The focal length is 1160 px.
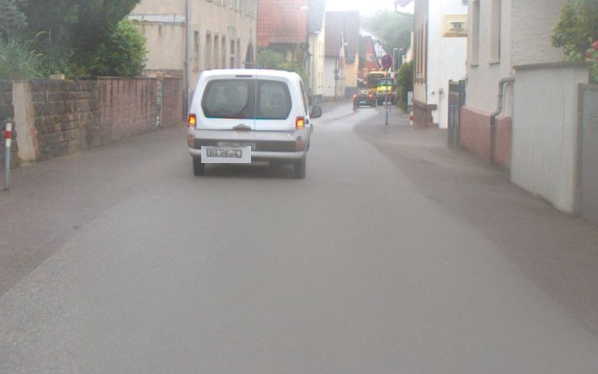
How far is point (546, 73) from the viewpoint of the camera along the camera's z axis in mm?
17016

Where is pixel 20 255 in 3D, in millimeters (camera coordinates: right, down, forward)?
(-2525, 591, 10491)

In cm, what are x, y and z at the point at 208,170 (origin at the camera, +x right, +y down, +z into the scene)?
(-124, -21, 1606)

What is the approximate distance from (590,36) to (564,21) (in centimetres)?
77

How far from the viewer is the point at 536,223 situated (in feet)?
45.7

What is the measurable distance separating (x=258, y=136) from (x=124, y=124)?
14.5 meters

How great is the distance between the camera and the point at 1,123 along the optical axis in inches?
729

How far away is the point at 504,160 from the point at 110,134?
1140 cm

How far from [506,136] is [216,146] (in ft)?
19.7

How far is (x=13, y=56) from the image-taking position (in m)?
21.7

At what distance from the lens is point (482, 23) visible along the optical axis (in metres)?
26.1

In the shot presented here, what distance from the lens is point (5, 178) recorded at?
1712 centimetres

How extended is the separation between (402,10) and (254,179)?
117 ft

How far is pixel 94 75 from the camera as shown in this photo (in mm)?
30225

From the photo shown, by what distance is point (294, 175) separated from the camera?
52.8ft

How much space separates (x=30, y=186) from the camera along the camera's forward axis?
53.5 feet

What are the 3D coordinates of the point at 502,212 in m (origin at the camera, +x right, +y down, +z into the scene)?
(2.56, 0.30, 15.00)
